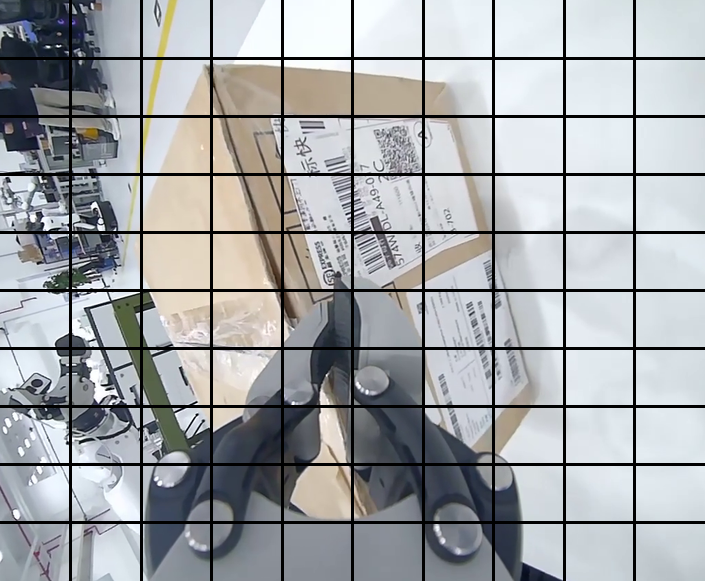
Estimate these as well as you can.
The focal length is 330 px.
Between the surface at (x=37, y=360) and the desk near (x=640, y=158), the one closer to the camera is the desk near (x=640, y=158).
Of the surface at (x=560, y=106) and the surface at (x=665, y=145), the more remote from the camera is the surface at (x=560, y=106).
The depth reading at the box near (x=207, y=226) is 6 inches.
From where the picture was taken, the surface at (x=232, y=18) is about 56 inches away.
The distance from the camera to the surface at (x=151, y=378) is 40 inches.
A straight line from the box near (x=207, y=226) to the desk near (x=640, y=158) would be 9 inches long.
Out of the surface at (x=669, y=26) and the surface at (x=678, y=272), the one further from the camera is the surface at (x=678, y=272).
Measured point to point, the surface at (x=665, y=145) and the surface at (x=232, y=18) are 73 inches apart.
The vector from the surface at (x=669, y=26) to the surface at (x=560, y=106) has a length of 2 inches.
